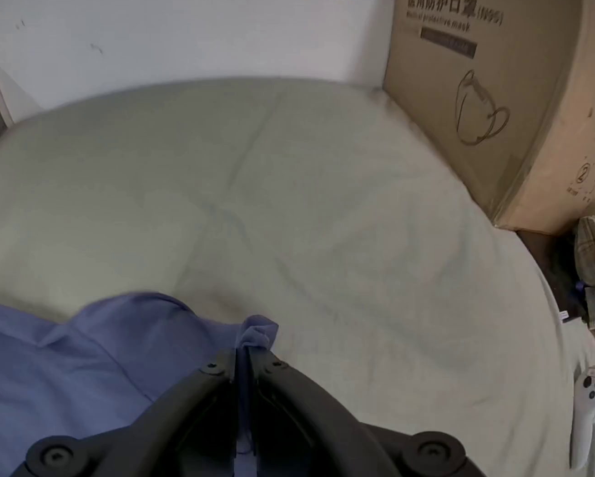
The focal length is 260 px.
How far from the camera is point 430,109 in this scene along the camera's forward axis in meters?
0.503

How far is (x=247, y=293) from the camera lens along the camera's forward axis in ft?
1.004

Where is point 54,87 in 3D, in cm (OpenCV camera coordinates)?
(-87.2, -59.0, 56.4)

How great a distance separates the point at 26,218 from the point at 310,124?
2.307 feet

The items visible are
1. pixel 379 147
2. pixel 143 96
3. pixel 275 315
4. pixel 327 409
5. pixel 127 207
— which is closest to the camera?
pixel 327 409

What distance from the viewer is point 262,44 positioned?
630mm

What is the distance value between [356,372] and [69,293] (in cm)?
38.2

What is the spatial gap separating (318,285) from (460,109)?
42.4cm

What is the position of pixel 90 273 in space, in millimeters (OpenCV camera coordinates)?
(-287, 51, 284)

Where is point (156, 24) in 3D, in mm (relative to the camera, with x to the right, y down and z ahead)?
(-381, -649, 522)

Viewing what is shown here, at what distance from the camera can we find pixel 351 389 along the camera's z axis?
0.244m

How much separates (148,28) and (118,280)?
0.761 m

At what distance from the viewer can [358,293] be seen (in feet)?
1.069

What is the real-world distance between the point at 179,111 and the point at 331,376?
73.7cm

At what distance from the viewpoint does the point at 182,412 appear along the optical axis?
5.7 cm

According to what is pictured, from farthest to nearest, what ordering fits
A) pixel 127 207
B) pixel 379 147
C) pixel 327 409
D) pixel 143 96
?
1. pixel 143 96
2. pixel 379 147
3. pixel 127 207
4. pixel 327 409

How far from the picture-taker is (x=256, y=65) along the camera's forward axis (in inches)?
26.77

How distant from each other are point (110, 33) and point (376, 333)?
102.5 centimetres

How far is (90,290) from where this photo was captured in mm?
268

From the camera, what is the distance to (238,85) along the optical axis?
716 millimetres

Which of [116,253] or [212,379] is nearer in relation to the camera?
[212,379]

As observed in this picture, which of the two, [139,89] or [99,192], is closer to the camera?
[99,192]

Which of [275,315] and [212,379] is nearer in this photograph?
[212,379]
